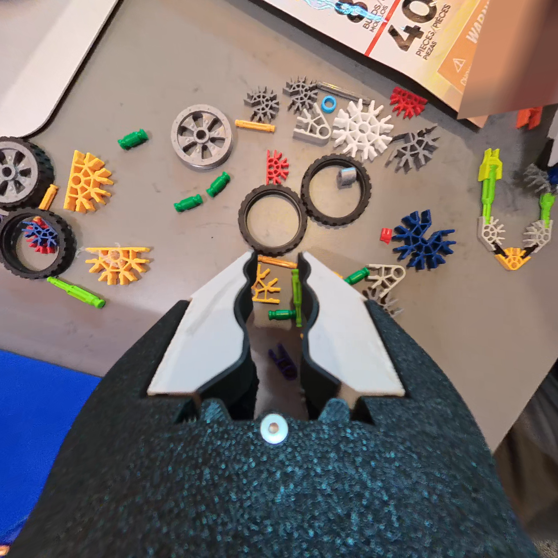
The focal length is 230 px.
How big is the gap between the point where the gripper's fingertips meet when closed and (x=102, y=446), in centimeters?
11.9

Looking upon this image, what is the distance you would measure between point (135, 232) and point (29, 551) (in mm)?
146

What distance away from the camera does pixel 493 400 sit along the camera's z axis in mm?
153

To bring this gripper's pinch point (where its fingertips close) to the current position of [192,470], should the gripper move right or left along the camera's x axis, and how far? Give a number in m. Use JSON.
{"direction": "left", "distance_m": 0.017}

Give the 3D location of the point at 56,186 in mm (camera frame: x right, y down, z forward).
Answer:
(-143, -59, 151)

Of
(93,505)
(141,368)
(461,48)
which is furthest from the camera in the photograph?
(461,48)

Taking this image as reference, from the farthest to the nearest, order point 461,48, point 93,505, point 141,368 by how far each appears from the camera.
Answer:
point 461,48, point 141,368, point 93,505

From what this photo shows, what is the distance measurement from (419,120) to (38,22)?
0.253 m

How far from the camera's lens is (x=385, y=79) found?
154mm

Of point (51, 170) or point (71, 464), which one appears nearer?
point (71, 464)

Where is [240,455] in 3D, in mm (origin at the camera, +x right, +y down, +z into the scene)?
(-8, 35, 47)

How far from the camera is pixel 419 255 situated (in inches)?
5.80

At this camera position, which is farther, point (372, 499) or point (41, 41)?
point (41, 41)

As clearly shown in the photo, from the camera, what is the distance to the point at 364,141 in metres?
0.148

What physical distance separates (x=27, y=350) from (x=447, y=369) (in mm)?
275

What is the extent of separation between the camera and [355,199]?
0.504ft

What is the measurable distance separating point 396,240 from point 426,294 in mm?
41

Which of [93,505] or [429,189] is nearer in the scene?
[93,505]

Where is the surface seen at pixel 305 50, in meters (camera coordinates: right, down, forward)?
(0.017, -0.150, 0.153)

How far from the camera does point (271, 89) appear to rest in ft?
0.493

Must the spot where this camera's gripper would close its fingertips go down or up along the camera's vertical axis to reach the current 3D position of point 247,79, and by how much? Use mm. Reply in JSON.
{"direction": "up", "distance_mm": 115}

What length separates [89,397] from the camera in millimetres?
61

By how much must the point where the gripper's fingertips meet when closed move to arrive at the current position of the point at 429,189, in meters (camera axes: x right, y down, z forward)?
(0.099, -0.043, 0.002)

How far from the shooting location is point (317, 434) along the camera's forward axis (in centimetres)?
5.0

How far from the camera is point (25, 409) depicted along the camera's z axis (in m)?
0.103

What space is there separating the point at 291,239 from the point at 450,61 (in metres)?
0.140

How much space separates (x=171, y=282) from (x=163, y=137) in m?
0.095
